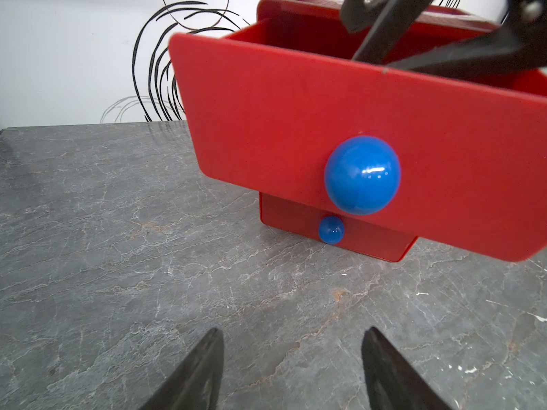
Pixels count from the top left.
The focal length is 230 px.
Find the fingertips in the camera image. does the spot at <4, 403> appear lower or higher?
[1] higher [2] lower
[2]

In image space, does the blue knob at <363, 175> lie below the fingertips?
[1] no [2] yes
[1]

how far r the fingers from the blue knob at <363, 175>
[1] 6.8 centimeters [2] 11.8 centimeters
[1]

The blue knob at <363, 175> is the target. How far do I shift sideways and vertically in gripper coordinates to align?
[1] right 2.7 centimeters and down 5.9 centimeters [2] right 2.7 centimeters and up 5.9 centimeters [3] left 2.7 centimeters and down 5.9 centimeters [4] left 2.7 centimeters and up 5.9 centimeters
[2]

